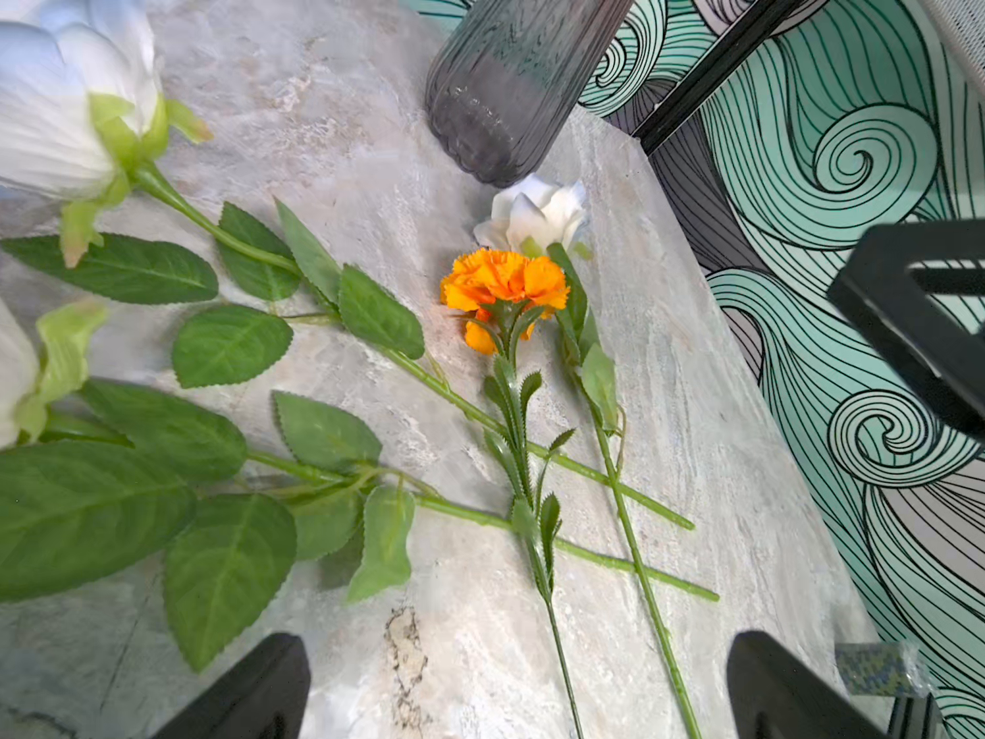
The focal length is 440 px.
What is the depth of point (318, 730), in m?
0.157
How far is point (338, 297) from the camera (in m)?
0.199
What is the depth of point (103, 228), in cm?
17.7
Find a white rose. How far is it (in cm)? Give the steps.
Pixel: (535, 209)
Edge pixels: (491, 208), (584, 221)
Apparent span = sqrt((584 - 491)**2 + (221 - 208)**2) = 94 px
Real span ~ 6.4 cm
Distance from the camera = focal length * real span / apparent span = 440 * 6.4 / 94 = 30.0 cm
